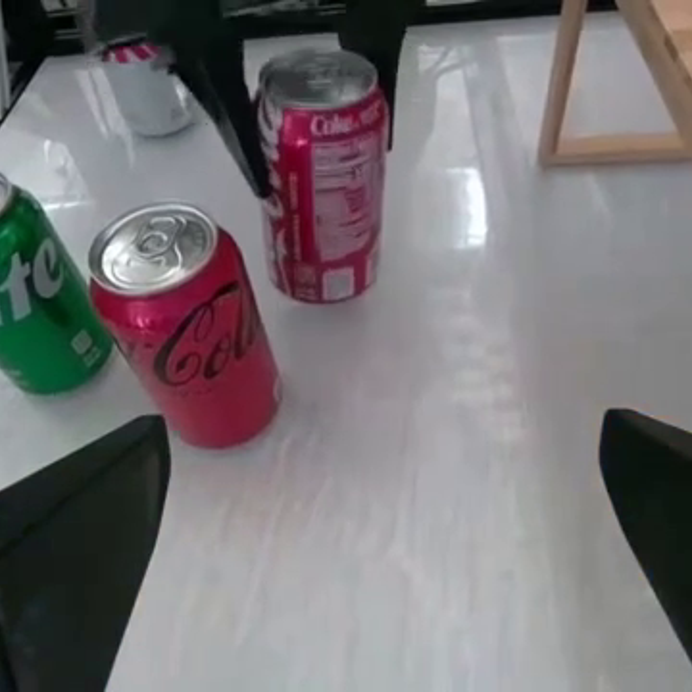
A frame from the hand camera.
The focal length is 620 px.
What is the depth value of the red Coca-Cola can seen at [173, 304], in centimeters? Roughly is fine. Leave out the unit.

24

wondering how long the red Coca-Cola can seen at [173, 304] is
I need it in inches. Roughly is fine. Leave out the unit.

5

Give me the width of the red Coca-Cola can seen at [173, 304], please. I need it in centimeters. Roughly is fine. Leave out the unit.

6

